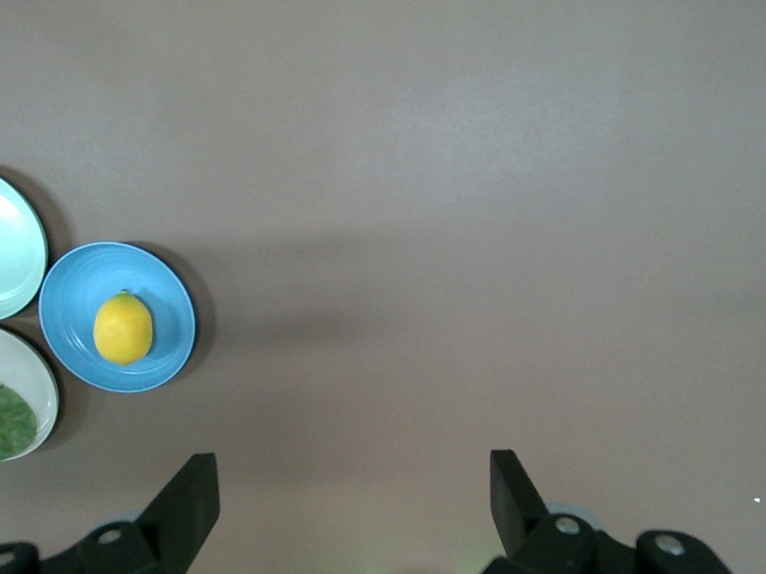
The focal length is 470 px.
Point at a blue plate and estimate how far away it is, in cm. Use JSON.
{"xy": [93, 272], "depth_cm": 57.9}
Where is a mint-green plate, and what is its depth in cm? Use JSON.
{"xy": [22, 236], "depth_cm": 57.1}
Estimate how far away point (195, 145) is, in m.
0.555
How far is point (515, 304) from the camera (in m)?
0.587
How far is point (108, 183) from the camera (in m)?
0.567
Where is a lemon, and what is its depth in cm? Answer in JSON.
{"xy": [123, 317], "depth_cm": 54.5}
